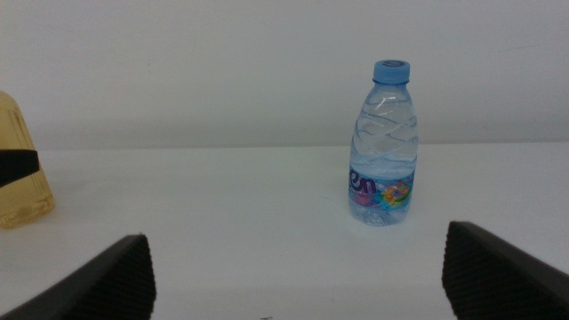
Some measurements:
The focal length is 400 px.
the way the blue cap at (392, 69) has to move sideways to be horizontally centred in the shot: left.
The position of the blue cap at (392, 69), relative to the bottle at (384, 139) in the camera's left/right, up/down and forward/back directions, is 0.3 cm right, 6.0 cm up and 1.5 cm back.
